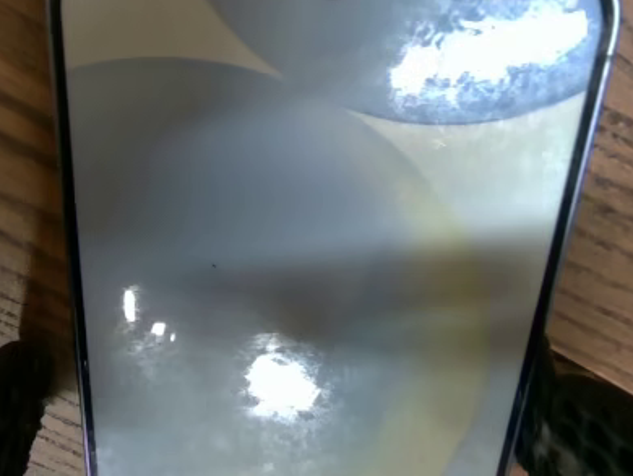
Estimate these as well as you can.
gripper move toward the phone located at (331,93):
0.01 m right, then 0.05 m up, then 0.00 m forward
